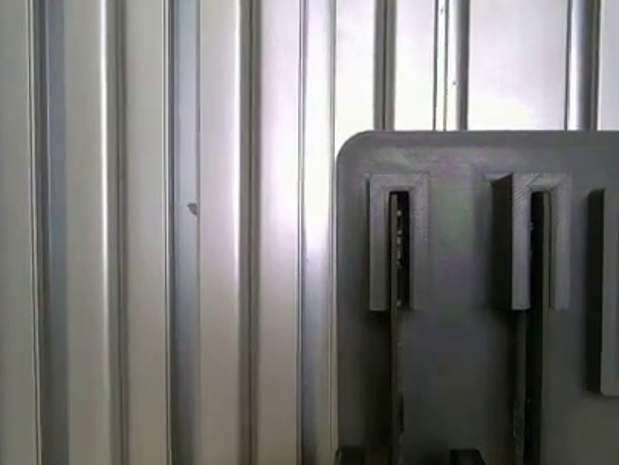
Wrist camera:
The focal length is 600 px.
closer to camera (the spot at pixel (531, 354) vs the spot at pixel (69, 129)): the spot at pixel (531, 354)
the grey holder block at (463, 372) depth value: 170 mm
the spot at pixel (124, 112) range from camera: 188 mm
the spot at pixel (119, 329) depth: 187 mm
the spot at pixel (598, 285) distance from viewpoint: 163 mm
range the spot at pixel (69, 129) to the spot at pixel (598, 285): 161 mm
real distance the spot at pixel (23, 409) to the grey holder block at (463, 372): 134 mm
